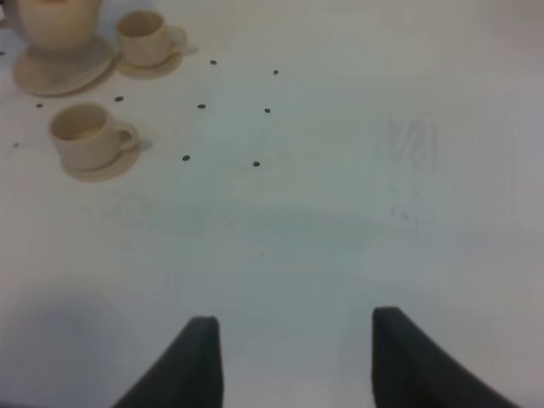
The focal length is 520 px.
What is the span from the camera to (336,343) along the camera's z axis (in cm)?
35.8

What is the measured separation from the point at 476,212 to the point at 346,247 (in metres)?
0.114

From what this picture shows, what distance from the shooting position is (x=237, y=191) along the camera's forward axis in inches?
17.48

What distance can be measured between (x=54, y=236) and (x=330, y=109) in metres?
0.274

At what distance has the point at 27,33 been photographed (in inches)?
18.47

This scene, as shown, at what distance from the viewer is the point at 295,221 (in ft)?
1.389

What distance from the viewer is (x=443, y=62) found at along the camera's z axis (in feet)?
1.803

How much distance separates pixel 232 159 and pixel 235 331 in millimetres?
167

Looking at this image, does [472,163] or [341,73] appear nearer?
[472,163]

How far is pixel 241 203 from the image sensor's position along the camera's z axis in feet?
1.431

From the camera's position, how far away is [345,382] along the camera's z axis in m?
0.342

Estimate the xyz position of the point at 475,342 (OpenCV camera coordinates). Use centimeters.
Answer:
(13.8, 9.5, 35.8)

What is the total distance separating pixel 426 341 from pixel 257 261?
1.002 ft

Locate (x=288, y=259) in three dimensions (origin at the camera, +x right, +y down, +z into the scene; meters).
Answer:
(0.011, 0.043, 0.401)

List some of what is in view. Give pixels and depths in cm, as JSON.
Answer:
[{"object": "teapot", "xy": [53, 20], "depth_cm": 46.9}]

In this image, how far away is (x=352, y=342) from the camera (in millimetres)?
359

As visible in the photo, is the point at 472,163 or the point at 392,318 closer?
the point at 392,318

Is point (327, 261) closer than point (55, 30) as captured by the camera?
Yes
